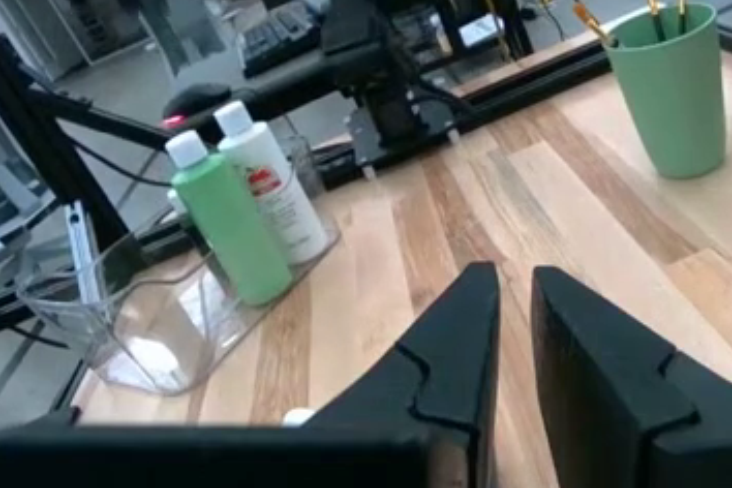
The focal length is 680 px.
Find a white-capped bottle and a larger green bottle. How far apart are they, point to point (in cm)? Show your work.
White-capped bottle: pixel (253, 151), depth ~ 60.5 cm
Larger green bottle: pixel (211, 191), depth ~ 56.8 cm
Offset across the image ~ 4.2 cm
Depth offset = 60.5 - 56.8 = 3.7 cm
Distance = sqrt(offset across the image**2 + depth offset**2) = sqrt(4.2**2 + 3.7**2) = 5.6 cm
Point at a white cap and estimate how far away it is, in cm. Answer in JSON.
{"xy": [185, 149], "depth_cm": 56.6}
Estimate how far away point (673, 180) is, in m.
0.554
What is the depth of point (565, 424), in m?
0.084
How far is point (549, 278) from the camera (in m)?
0.099
